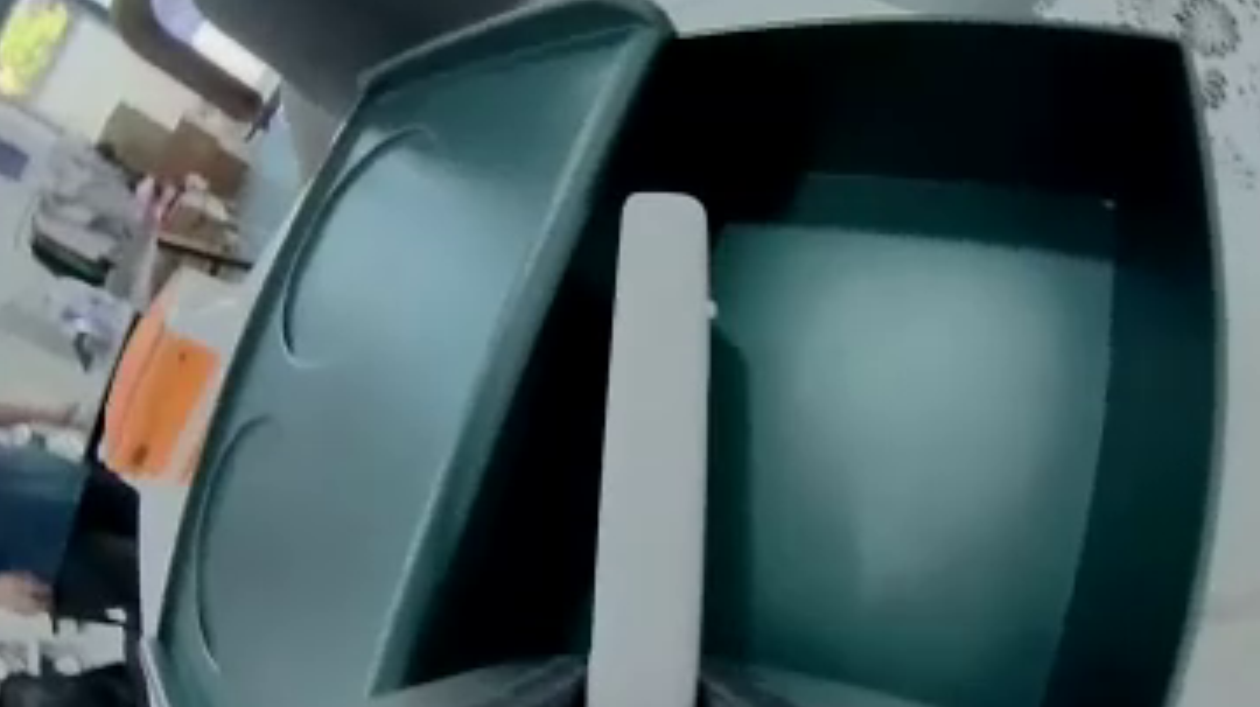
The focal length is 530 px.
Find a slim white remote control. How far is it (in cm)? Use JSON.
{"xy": [645, 526], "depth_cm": 9.7}
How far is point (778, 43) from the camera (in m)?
0.104
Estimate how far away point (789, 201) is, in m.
0.149
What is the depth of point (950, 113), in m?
0.106
